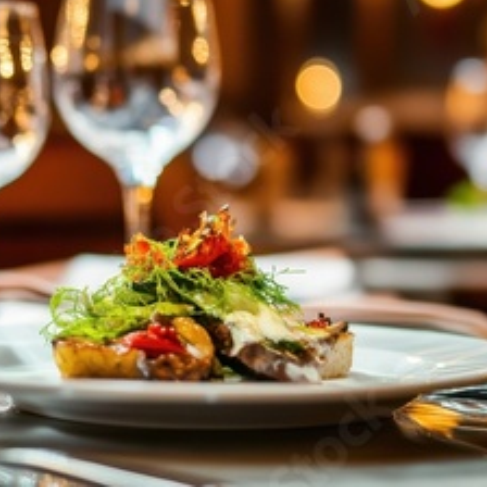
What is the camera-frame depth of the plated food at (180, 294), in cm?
73.7
